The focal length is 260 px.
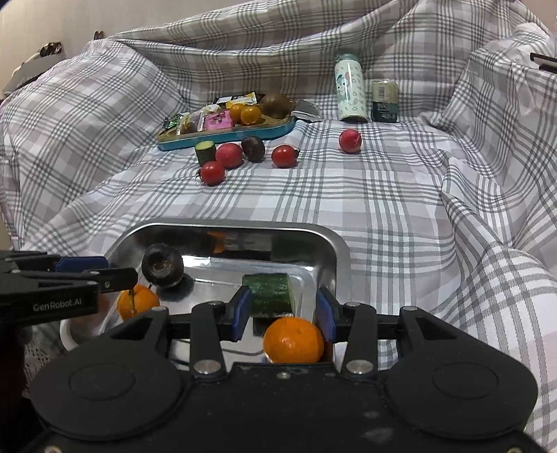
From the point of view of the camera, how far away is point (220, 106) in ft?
1.803

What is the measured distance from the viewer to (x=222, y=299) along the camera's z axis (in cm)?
22.8

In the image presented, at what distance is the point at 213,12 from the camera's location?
0.459 m

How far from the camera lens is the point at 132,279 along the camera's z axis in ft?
0.582

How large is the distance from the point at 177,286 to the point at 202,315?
0.593 feet

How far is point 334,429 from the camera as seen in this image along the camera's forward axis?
3.8cm

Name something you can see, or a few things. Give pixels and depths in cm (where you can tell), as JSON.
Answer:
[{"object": "dark round fruit", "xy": [162, 265], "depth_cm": 23.1}, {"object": "steel tray", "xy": [334, 251], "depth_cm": 22.2}, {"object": "teal tin tray", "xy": [223, 138]}]

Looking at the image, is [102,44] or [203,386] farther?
[102,44]

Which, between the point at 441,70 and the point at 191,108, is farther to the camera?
the point at 191,108

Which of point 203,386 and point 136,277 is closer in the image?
point 203,386

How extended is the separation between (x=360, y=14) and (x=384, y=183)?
0.447 metres

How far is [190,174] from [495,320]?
0.410m

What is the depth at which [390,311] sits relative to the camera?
0.640ft

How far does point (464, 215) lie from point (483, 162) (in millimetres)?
250

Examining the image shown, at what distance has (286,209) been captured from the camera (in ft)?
0.933

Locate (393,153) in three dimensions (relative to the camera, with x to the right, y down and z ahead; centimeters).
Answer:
(17.0, -11.8, 37.5)

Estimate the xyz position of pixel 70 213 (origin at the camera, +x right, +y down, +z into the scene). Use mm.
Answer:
(-310, -22, 280)

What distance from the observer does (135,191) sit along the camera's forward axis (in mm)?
368
